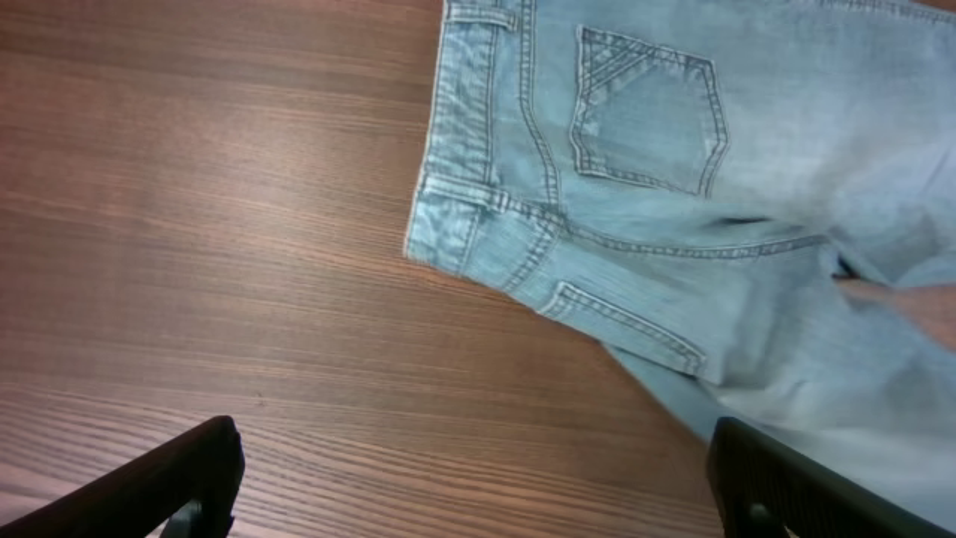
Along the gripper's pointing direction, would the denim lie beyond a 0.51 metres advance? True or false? false
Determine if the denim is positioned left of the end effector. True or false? false
